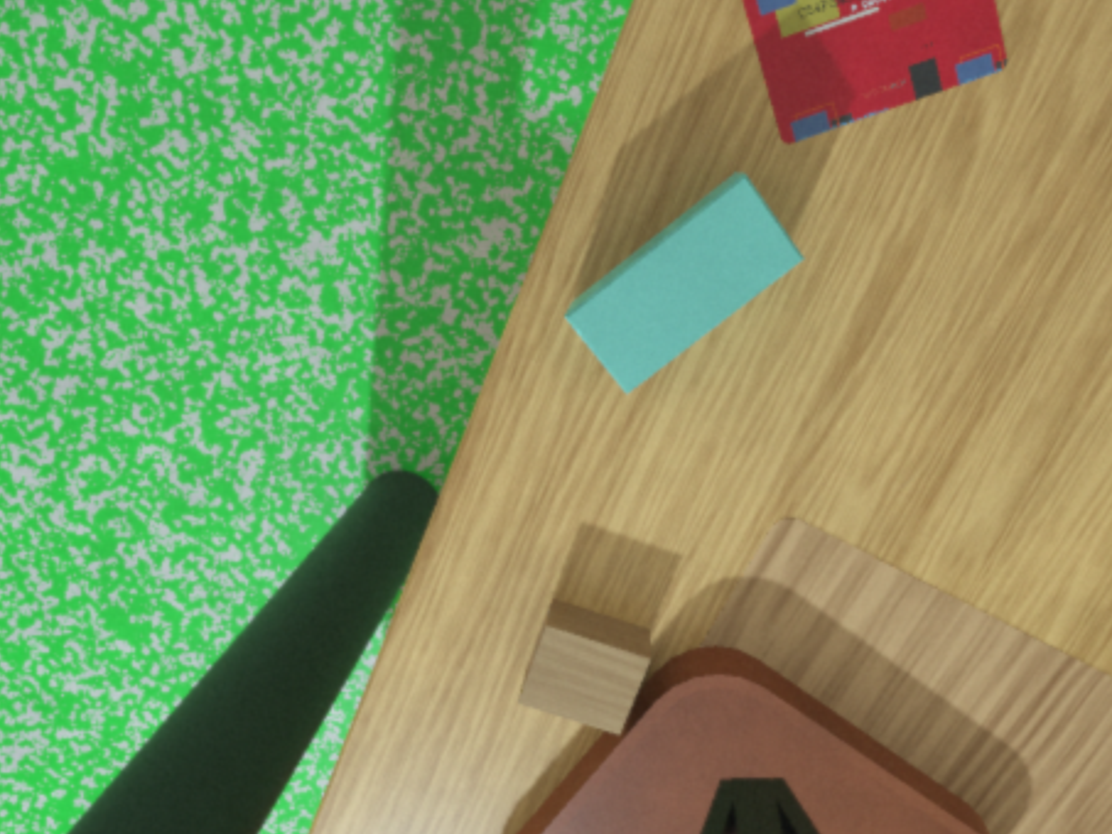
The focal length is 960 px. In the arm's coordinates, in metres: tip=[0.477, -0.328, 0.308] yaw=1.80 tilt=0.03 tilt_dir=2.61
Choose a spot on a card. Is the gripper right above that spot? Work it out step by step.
Card: at (877, 28)
Going straight down, the gripper lands at: (678, 355)
Error right in the image ≈ 0.070 m
Error up in the image ≈ 0.117 m
Image right, in the arm's axes = (cos(yaw), sin(yaw)) = (cos(1.80), sin(1.80)) = (-0.227, 0.974)
Image up, in the arm's axes = (-sin(yaw), cos(yaw)) = (-0.974, -0.227)
Move = error right × image right + error up × image up = 0.070 × (-0.227, 0.974) + 0.117 × (-0.974, -0.227) = (-0.130, 0.042) m
Target = tip + move = (0.477, -0.328) + (-0.130, 0.042) = (0.347, -0.286) m
Length of the move = √((-0.130)² + 0.042²) = 0.137 m
Lined up (within 0.02 m)? 0.137 ≥ 0.02, so no
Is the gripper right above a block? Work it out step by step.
Block: at (683, 283)
Going straight down, the gripper lands at: (678, 355)
Error right in the image ≈ 0.000 m
Error up in the image ≈ 0.032 m
Image right, in the arm's axes = (cos(yaw), sin(yaw)) = (cos(1.80), sin(1.80)) = (-0.227, 0.974)
Image up, in the arm's axes = (-sin(yaw), cos(yaw)) = (-0.974, -0.227)
Move = error right × image right + error up × image up = 0.000 × (-0.227, 0.974) + 0.032 × (-0.974, -0.227) = (-0.031, -0.007) m
Target = tip + move = (0.477, -0.328) + (-0.031, -0.007) = (0.446, -0.335) m
Length of the move = √((-0.031)² + (-0.007)²) = 0.032 m
Lined up (within 0.02 m)? 0.032 ≥ 0.02, so no
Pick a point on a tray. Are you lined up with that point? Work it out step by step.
Tray: at (659, 808)
Going straight down, the gripper lands at: (678, 355)
Error right in the image ≈ -0.008 m
Error up in the image ≈ -0.211 m
Image right, in the arm's axes = (cos(yaw), sin(yaw)) = (cos(1.80), sin(1.80)) = (-0.227, 0.974)
Image up, in the arm's axes = (-sin(yaw), cos(yaw)) = (-0.974, -0.227)
Move = error right × image right + error up × image up = -0.008 × (-0.227, 0.974) + (-0.211) × (-0.974, -0.227) = (0.207, 0.040) m
Target = tip + move = (0.477, -0.328) + (0.207, 0.040) = (0.684, -0.288) m
Length of the move = √(0.207² + 0.040²) = 0.211 m
Lined up (within 0.02 m)? 0.211 ≥ 0.02, so no
